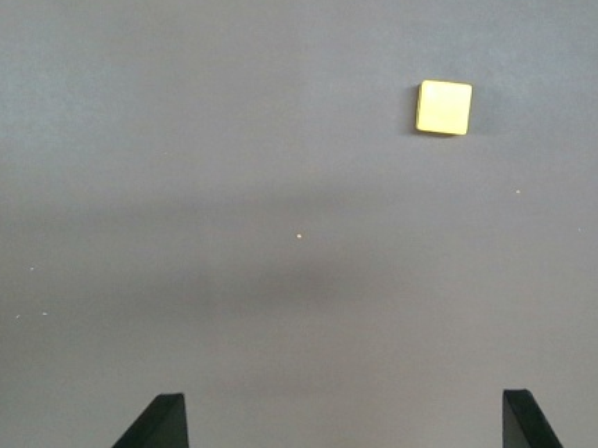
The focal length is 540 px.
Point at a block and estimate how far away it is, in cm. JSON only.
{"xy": [443, 100], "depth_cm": 53.1}
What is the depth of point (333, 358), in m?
0.625
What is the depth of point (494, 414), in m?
0.634
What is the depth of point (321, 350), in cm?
62.4
